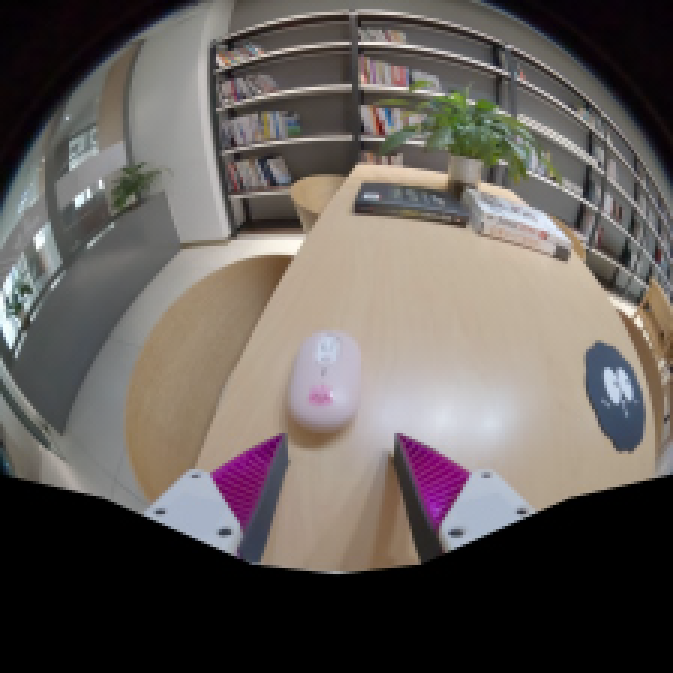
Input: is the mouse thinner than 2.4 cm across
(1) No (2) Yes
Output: (1) No
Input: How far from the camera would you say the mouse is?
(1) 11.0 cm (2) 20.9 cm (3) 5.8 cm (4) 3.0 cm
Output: (2) 20.9 cm
